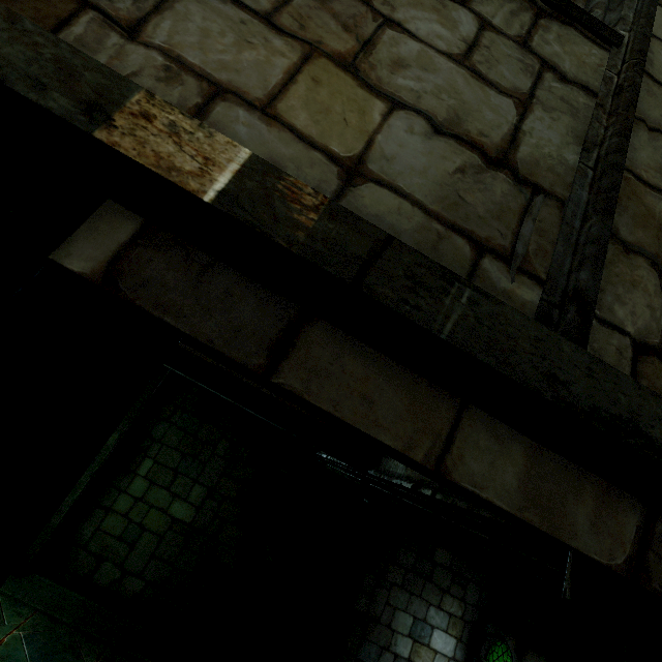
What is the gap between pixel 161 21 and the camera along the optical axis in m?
1.03

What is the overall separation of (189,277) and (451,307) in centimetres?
65

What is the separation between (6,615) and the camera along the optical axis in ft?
16.1

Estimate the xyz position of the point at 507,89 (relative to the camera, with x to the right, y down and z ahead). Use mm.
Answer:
(702, -961, 1317)

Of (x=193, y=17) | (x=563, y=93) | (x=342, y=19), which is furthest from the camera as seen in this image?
(x=563, y=93)

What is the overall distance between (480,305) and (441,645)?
8.97 metres

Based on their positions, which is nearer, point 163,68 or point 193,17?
point 163,68

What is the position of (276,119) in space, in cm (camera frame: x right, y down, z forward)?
(-17, -64, 101)

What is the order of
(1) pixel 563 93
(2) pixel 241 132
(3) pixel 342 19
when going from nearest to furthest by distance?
(2) pixel 241 132 < (3) pixel 342 19 < (1) pixel 563 93

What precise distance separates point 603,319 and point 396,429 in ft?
2.70

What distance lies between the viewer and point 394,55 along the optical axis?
3.98ft

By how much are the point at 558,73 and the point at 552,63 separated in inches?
1.9

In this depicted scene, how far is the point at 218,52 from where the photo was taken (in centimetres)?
103

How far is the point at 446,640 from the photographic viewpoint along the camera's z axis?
6.80 meters

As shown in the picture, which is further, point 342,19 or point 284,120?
point 342,19

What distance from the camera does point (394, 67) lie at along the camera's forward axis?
3.95 feet

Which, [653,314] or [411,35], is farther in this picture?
[411,35]

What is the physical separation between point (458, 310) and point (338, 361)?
0.32 metres

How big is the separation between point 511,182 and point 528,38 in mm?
808

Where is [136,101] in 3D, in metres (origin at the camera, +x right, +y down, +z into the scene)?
(-0.46, -0.55, 0.79)

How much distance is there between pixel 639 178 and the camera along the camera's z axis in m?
1.33

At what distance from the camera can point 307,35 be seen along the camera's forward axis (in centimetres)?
115

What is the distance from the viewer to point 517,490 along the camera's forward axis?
0.85 meters
